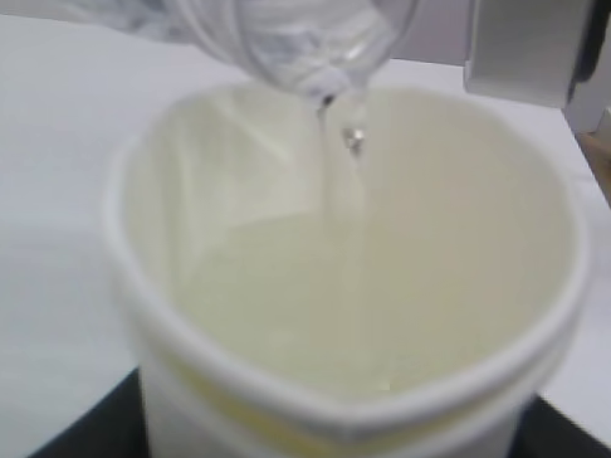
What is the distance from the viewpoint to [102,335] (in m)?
0.249

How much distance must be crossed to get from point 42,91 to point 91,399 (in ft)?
0.904

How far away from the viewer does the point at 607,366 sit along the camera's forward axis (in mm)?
253

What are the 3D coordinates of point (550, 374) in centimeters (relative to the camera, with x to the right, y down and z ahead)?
(9.5, 5.6, 24.0)

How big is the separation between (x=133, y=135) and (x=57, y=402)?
202 millimetres

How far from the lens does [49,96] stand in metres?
0.422

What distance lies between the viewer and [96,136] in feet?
1.251

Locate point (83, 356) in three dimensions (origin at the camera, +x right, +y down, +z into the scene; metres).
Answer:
(-0.085, 0.049, 0.239)

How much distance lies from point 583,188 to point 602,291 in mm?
97

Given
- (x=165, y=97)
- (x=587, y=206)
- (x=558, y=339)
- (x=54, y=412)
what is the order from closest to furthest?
1. (x=54, y=412)
2. (x=558, y=339)
3. (x=587, y=206)
4. (x=165, y=97)

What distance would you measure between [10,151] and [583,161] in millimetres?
348

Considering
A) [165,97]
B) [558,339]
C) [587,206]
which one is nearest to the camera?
[558,339]

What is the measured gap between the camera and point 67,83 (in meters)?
0.440

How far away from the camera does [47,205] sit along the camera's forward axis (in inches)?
12.54

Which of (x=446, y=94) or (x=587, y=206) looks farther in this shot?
(x=446, y=94)

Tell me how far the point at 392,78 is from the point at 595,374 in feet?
0.983

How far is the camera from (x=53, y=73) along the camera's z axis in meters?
0.453

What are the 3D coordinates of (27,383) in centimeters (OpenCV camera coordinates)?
(-10.1, 5.6, 22.8)

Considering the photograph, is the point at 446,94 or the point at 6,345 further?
the point at 446,94

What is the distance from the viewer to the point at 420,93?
1.492ft

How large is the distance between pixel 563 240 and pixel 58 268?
0.246 meters

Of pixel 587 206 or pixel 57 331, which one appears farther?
pixel 587 206

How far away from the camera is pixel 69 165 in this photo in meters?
0.352
